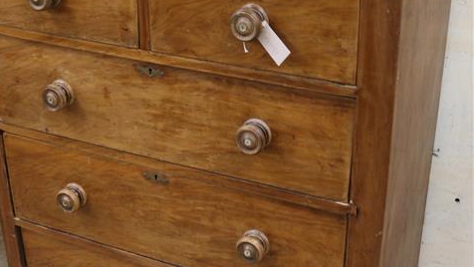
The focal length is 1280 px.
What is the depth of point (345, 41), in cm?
201.9
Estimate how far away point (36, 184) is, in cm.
252.1
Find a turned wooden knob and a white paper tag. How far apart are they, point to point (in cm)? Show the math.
Turned wooden knob: at (253, 136), depth: about 214.5 cm
White paper tag: at (273, 44), depth: about 206.7 cm
Gap across the image: about 15.2 cm
Depth gap = 214.5 - 206.7 = 7.8 cm
Total distance = sqrt(gap across the image^2 + depth gap^2) = sqrt(15.2^2 + 7.8^2) = 17.1 cm
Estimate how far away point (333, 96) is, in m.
2.077
